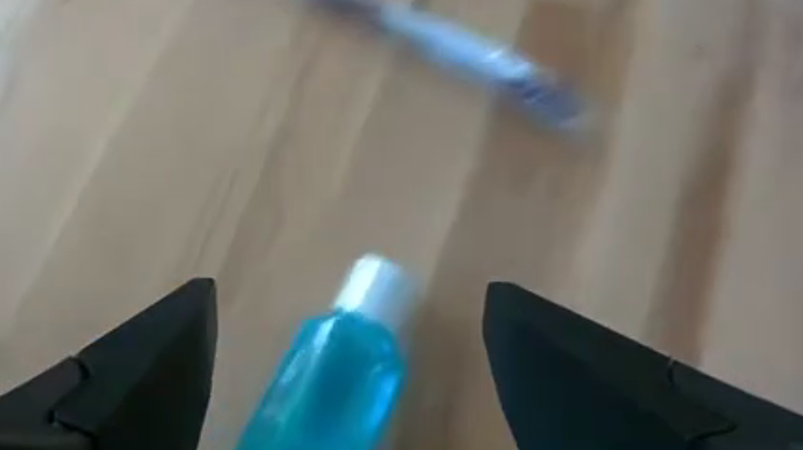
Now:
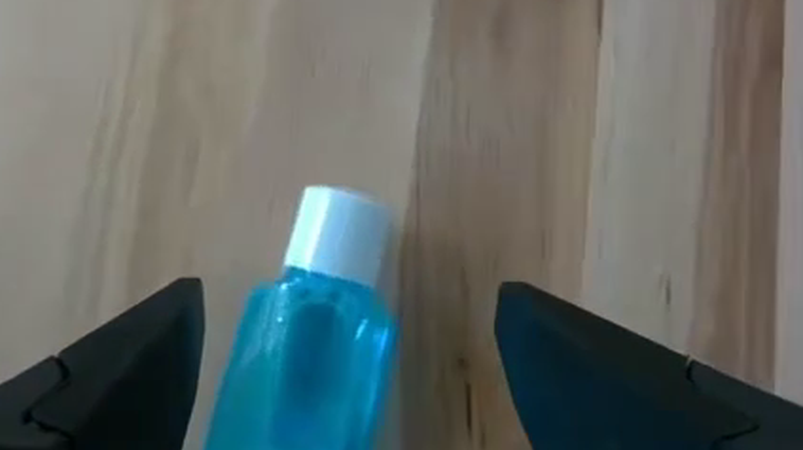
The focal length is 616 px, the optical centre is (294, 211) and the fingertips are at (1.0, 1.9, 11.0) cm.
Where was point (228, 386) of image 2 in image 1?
[269, 395]
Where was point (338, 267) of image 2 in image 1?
[369, 312]
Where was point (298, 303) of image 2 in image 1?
[334, 335]
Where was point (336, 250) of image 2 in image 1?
[370, 301]
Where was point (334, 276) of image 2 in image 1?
[365, 319]
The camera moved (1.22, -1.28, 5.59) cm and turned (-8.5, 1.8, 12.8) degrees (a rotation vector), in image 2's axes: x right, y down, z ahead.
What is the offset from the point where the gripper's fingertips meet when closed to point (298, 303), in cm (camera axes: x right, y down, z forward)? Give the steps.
In image 1: (334, 335)
Lens distortion: small
Corrected for the turn = (334, 335) rotated by (8.5, -1.8, -12.8) degrees = (330, 233)
Disparity in y = 233 − 303 = -70 px
Pixels from centre = 233 − 211 = 22 px
Depth = (focal length × move down − pixels from centre × move ahead) ÷ disparity = (616 × (-1.28) − 22 × 5.59) ÷ (-70) = (-788.48 − 122.98) ÷ (-70) = -911.46 ÷ (-70) = 13.0 cm
Right of the camera = (x − centre x) × depth ÷ focal length = (298 − 294) × 13.0 ÷ 616 = 0.1 cm
Down from the camera = (y − centre y) × depth ÷ focal length = (303 − 211) × 13.0 ÷ 616 = 1.9 cm
From the fingertips = (right, down, depth) − fingertips = (0.1, 1.9, 13.0) − (1.0, 1.9, 11.0) = (-0.9, 0.0, 2.0) cm
Between the fingers? no
